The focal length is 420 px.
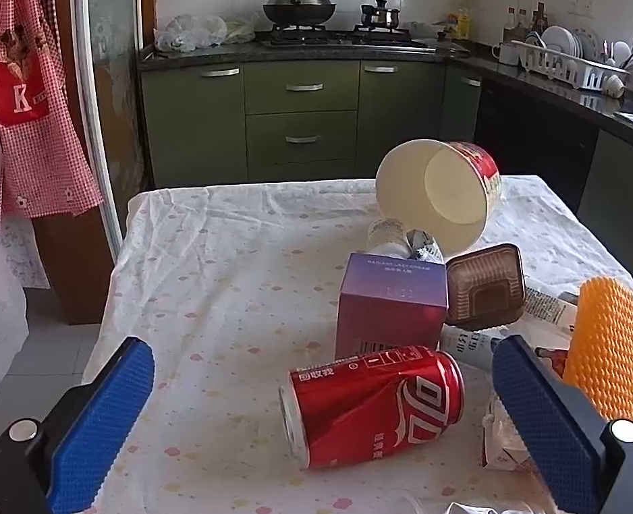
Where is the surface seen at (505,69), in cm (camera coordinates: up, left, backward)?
(71.5, -73.6, -137.5)

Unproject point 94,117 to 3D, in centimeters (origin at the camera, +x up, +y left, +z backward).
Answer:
(33.8, 55.0, -88.2)

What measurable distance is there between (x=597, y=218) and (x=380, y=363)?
3.531 ft

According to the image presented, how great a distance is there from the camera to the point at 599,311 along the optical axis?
0.242 metres

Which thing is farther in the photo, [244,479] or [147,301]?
[147,301]

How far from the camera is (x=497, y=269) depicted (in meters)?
0.319

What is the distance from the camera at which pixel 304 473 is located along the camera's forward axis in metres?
0.254

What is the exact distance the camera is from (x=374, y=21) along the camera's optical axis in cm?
169.3

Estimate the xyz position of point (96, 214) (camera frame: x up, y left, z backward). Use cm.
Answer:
(10.9, 59.9, -101.8)

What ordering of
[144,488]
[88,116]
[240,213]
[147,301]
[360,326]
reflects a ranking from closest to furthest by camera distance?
1. [144,488]
2. [360,326]
3. [147,301]
4. [240,213]
5. [88,116]

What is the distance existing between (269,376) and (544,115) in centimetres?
123.1

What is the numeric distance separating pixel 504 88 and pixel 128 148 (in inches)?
53.27

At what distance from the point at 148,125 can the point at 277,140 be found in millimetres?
537

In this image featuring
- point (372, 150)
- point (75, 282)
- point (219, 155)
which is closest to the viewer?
point (75, 282)

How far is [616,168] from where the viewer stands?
2.909ft

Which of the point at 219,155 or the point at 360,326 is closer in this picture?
the point at 360,326

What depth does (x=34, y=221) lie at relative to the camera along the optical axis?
100.9 cm

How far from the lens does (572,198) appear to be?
1078 mm

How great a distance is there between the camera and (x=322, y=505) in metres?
0.234

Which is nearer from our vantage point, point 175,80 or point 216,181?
point 175,80

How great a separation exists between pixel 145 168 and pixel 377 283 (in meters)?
1.548

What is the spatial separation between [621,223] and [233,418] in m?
1.094

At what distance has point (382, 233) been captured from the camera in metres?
0.424
